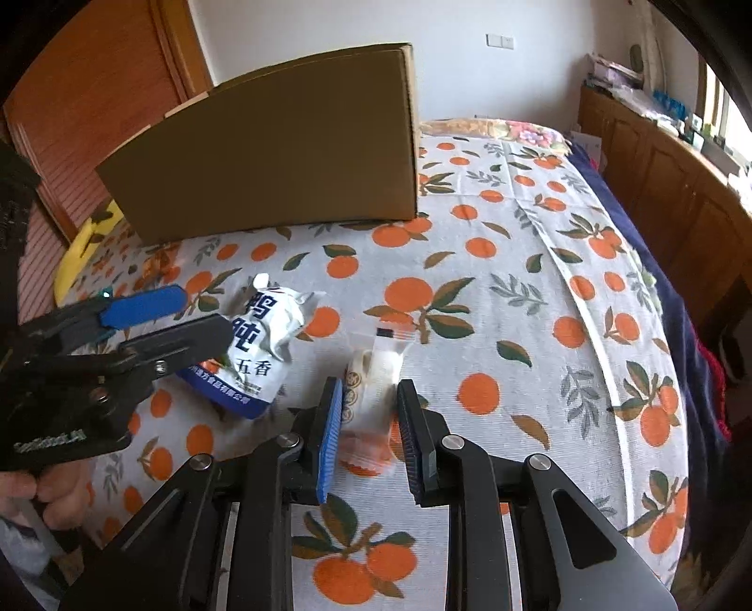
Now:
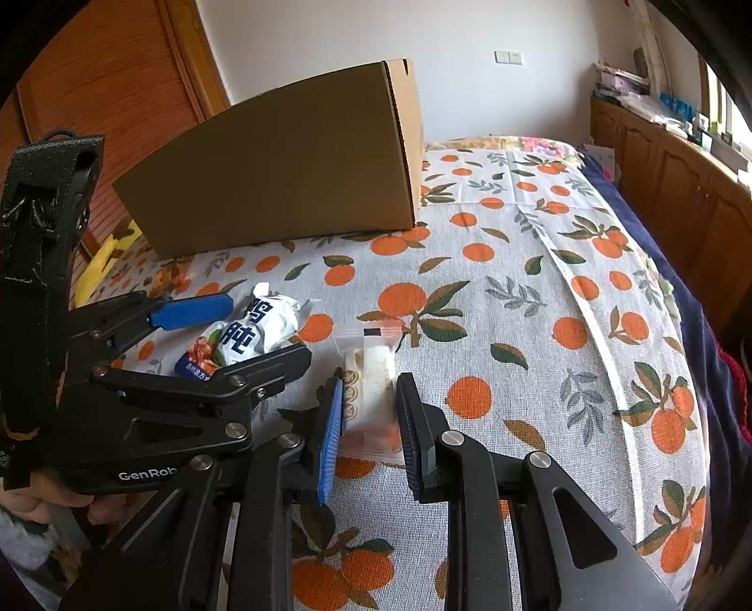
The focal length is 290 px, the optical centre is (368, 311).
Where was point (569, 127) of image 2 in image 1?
[556, 113]
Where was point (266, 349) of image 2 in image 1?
[272, 346]
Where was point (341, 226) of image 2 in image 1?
[342, 216]
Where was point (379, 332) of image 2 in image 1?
[391, 333]
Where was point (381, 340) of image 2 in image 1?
[392, 343]
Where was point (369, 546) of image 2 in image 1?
[392, 540]
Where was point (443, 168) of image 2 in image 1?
[440, 157]
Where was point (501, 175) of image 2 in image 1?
[498, 167]
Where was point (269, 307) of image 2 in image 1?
[273, 301]
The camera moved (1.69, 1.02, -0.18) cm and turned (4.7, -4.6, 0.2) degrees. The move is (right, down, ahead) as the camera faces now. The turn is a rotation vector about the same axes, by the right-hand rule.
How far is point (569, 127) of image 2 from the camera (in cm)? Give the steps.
In image 1: (556, 113)
Lens distortion: too large to triangulate
Depth ~ 129.3 cm
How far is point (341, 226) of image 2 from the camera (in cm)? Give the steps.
In image 1: (342, 216)
Lens distortion: small
With the camera's turn undone = (342, 216) rotated by (-4.7, 4.6, -0.2) degrees = (365, 242)
Parallax in x = 365 - 341 = 24 px
Pixels from centre = 365 - 368 = -3 px
Depth = (focal length * move right - pixels from centre * move ahead) / parallax = (290 * 1.69 - (-3) * (-0.18)) / 24 = (490.1 - 0.54) / 24 = 489.56 / 24 = 20.4 cm
